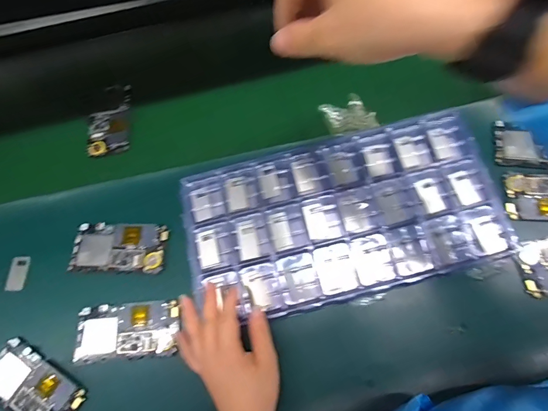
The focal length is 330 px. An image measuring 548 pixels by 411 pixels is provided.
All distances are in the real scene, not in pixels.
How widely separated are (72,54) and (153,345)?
65.4 centimetres

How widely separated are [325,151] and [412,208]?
13.5 cm

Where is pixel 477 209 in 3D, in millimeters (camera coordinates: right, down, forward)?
(256, 4, 390)

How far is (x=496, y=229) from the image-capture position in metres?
0.384

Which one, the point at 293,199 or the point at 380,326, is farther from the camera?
the point at 380,326

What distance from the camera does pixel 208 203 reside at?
449mm

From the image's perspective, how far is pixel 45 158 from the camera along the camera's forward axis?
2.729 feet

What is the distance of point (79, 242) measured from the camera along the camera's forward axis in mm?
478

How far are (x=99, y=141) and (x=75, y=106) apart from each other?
1.172 feet

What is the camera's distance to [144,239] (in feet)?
1.517

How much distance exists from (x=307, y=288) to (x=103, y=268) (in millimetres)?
269

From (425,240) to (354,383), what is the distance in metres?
0.195

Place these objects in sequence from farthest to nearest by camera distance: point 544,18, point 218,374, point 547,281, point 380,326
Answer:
point 380,326
point 547,281
point 218,374
point 544,18

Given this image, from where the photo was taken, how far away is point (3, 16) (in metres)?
0.580

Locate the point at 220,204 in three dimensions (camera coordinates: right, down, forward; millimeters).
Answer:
(-68, -2, 446)

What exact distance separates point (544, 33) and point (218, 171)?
1.228 ft

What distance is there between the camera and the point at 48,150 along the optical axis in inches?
32.63

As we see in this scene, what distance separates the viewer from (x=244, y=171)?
0.450 m

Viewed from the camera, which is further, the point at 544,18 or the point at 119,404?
the point at 119,404

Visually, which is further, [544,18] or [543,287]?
[543,287]

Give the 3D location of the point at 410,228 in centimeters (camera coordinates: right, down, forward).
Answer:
(17.1, 2.8, 39.7)

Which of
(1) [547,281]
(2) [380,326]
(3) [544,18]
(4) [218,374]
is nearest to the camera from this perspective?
(3) [544,18]

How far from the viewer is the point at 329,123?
476 millimetres
